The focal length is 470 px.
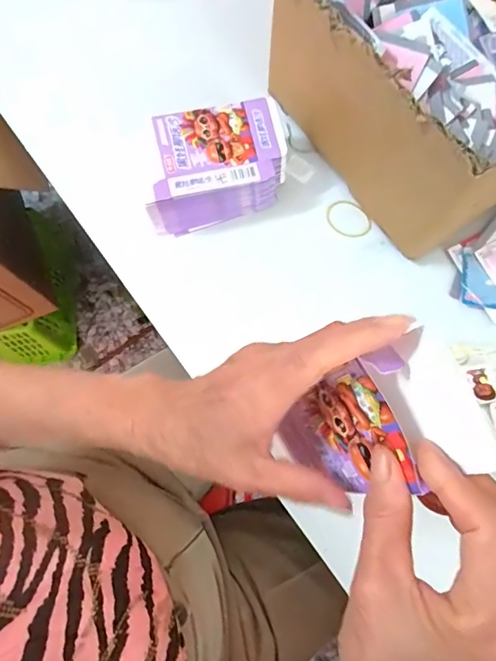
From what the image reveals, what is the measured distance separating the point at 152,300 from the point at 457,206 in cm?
55.9

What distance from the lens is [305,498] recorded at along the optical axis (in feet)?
0.797

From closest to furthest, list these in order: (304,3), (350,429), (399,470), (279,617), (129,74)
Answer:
(399,470) → (350,429) → (304,3) → (279,617) → (129,74)

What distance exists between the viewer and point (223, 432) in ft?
0.801

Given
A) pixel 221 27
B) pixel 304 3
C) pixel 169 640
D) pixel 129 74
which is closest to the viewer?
pixel 169 640

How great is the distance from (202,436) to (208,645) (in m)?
0.234

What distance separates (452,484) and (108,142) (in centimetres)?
75.0

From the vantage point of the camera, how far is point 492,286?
0.467m

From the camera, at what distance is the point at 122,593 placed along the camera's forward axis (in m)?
0.308

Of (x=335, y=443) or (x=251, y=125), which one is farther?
(x=251, y=125)

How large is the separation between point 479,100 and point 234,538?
1.718ft

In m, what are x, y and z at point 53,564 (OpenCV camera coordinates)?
(-0.111, 0.134, 0.268)

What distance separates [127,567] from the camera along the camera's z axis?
12.68 inches

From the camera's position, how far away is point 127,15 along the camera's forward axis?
61.7 cm

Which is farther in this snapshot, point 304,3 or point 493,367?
point 493,367

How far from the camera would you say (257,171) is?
44.8 cm

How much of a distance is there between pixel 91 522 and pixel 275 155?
353 millimetres

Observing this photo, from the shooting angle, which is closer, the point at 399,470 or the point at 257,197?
the point at 399,470

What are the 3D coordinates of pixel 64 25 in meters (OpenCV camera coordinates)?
(-0.252, -0.419, 0.642)

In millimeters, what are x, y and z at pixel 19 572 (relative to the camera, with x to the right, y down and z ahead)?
(-118, 125, 243)

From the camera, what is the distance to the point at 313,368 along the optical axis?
20.8cm

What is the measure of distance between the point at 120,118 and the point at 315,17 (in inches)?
17.14

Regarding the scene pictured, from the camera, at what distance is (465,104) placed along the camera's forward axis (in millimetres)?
435
